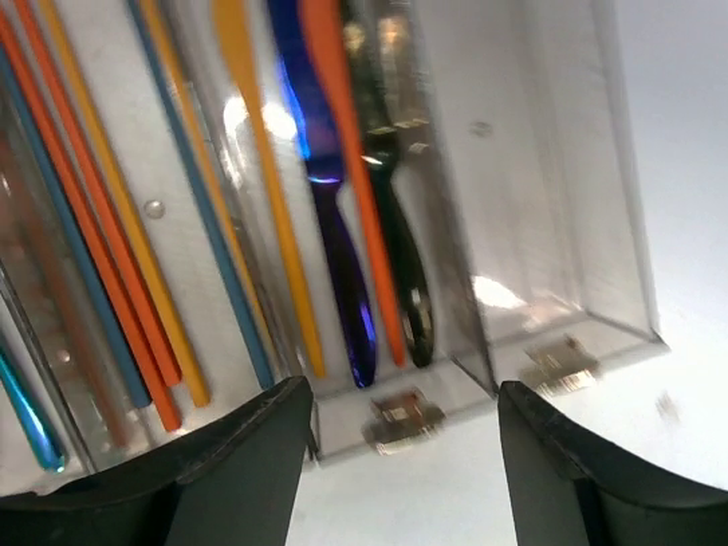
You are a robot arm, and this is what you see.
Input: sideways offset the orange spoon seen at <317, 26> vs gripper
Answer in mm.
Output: 43 millimetres left.
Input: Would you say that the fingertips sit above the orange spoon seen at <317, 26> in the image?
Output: No.
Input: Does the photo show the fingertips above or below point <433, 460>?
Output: In the photo, the fingertips are above point <433, 460>.
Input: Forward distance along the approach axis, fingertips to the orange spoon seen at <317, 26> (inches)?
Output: 6.6 inches from the fingertips.
